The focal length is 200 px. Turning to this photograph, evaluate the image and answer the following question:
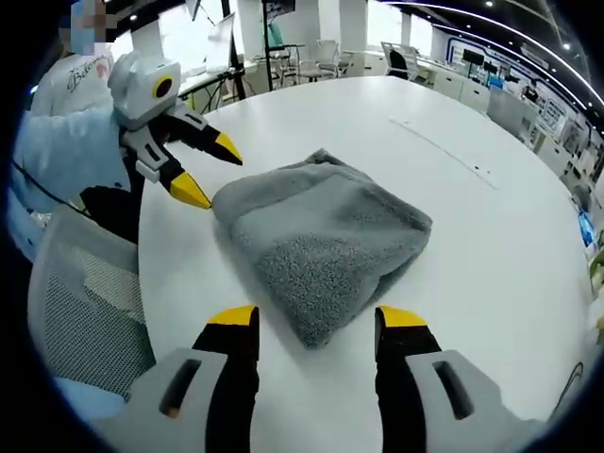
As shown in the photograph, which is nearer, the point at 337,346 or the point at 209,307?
the point at 337,346

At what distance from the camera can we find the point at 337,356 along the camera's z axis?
0.139 meters

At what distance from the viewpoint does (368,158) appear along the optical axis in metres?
0.307

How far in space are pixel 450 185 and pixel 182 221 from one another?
1.364 feet

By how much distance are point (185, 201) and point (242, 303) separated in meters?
0.118

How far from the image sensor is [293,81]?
2678 millimetres

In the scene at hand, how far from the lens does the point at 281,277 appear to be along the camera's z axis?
0.136m

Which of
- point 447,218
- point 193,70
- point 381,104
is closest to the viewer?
point 447,218

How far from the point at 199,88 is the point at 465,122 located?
92.3 cm

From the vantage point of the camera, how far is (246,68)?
1559 mm

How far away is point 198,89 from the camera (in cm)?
51.2

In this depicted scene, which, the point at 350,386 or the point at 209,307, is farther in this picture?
the point at 209,307

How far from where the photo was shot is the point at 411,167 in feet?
0.949

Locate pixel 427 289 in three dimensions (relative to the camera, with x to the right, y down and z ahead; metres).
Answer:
(0.118, 0.071, 0.168)

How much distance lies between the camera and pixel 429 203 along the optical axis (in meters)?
0.238

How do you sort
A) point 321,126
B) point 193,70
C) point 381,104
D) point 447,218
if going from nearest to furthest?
point 447,218, point 321,126, point 381,104, point 193,70

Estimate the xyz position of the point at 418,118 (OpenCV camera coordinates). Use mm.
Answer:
(288, -272, 428)

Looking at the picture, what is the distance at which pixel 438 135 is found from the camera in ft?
1.210

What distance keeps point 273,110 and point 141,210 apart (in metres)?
0.407

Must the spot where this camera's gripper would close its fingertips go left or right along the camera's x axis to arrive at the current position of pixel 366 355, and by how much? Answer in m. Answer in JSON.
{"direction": "right", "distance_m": 0.036}

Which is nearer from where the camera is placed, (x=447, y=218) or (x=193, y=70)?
(x=447, y=218)

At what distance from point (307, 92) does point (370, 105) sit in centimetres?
22.8

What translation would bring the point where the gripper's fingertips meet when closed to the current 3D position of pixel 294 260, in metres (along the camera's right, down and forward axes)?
(-0.023, -0.026, 0.012)

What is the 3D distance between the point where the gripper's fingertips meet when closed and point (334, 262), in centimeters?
2.7

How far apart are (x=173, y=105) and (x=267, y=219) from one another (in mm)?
198

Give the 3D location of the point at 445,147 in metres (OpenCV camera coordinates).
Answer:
(0.288, -0.154, 0.335)

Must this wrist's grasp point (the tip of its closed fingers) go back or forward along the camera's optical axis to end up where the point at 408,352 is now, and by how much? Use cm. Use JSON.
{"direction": "back", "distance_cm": 7.1}
